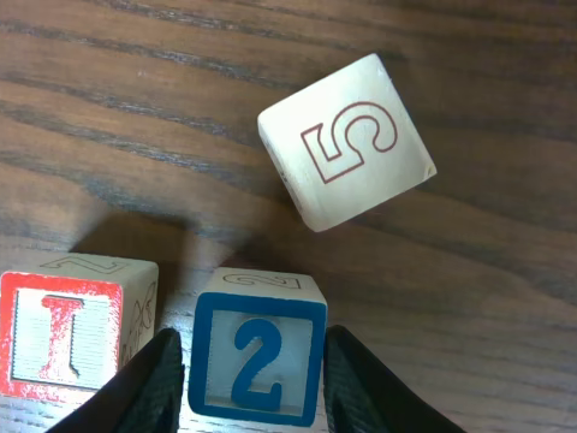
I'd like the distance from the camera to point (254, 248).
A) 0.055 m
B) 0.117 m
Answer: B
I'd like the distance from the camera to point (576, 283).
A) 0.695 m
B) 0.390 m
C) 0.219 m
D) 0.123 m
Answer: D
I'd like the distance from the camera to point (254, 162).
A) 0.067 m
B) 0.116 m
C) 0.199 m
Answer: B
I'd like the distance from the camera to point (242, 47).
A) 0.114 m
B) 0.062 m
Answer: A
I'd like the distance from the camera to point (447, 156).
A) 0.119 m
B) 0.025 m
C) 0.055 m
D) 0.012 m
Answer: A
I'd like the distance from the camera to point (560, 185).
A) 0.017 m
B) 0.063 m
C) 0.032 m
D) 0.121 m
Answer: D
